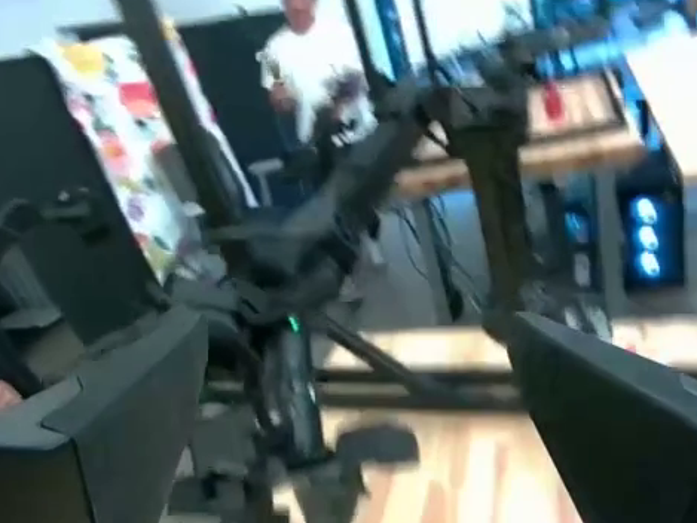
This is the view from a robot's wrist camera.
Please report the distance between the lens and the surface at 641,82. Approx. 74.8 inches
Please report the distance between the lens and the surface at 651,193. Approx. 73.5 inches
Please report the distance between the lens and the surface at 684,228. Approx. 74.4 inches
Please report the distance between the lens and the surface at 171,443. Approx. 3.3 inches
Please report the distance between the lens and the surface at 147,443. Approx. 2.9 inches
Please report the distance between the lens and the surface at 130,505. Approx. 2.7 inches
